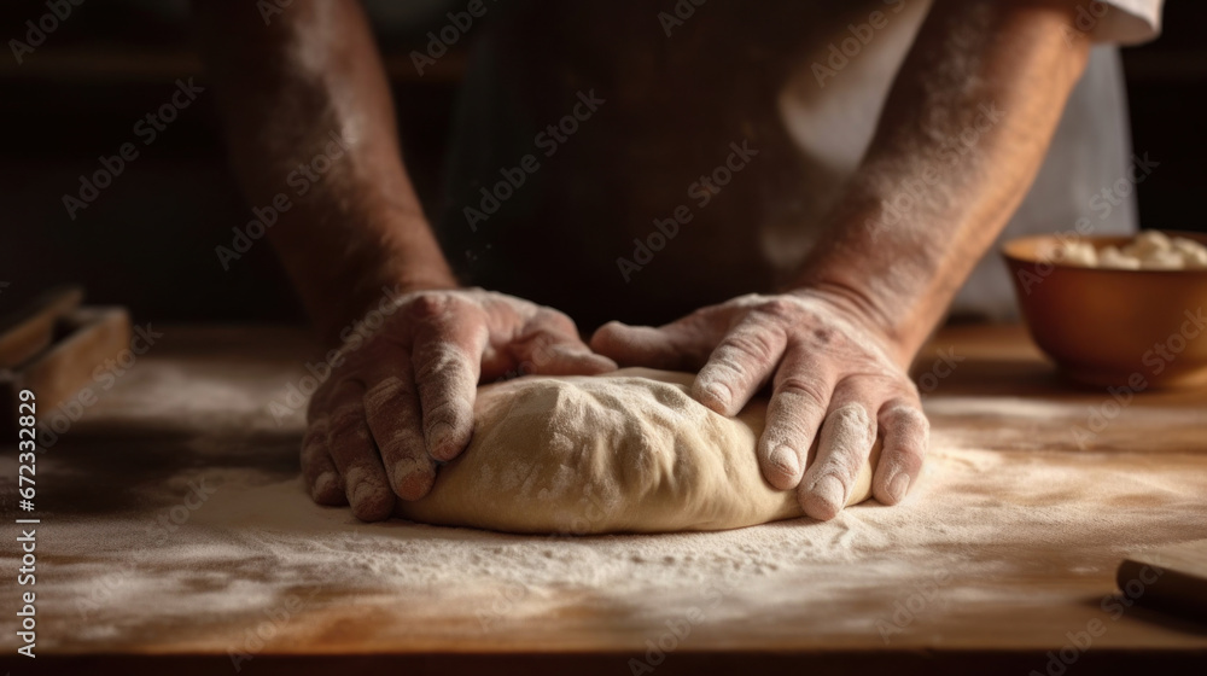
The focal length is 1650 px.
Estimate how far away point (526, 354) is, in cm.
99.9
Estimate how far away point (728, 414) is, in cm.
91.4
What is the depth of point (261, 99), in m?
1.16
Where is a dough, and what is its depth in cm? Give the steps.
Pixel: (606, 462)
Opposite edges: (400, 502), (870, 462)
Size in pixels = √((870 − 400)² + (502 − 462)²) = 472 px
Actual size ≈ 25.0 cm
Distance from the camera = focal length × actual size / size in pixels = 1650 × 25.0 / 472 = 87.4 cm
